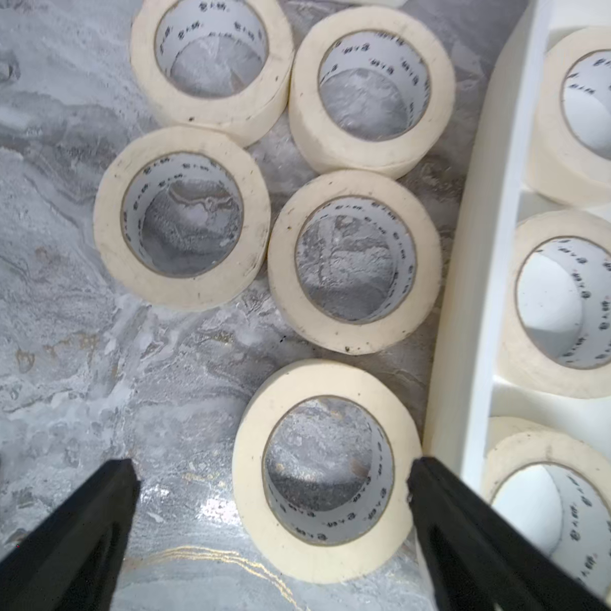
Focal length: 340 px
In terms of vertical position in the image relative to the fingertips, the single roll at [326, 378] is further up.
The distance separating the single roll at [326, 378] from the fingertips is 122 mm.
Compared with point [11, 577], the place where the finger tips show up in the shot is higher.
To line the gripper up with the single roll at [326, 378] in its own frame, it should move 33 mm right and 55 mm down.
